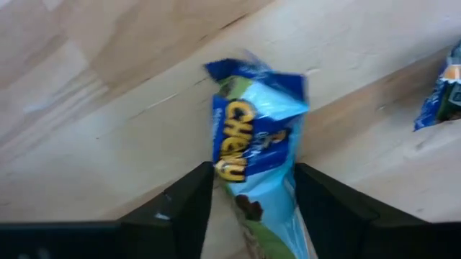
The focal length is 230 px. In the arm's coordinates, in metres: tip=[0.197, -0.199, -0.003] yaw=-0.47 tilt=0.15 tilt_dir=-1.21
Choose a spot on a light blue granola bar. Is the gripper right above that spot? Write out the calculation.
Light blue granola bar: at (256, 147)
Where the gripper would land: (254, 172)
Error right in the picture ≈ -0.004 m
Error up in the picture ≈ 0.023 m
Picture right, in the arm's axes = (cos(yaw), sin(yaw)) = (cos(-0.47), sin(-0.47)) = (0.892, -0.453)
Picture up, in the arm's axes = (-sin(yaw), cos(yaw)) = (0.453, 0.892)
Move = error right × picture right + error up × picture up = -0.004 × (0.892, -0.453) + 0.023 × (0.453, 0.892) = (0.007, 0.022) m
New position = tip + move = (0.197, -0.199) + (0.007, 0.022) = (0.204, -0.177) m
Length of the move = √(0.007² + 0.022²) = 0.023 m
Lined up (within 0.02 m)? 0.023 ≥ 0.02, so no
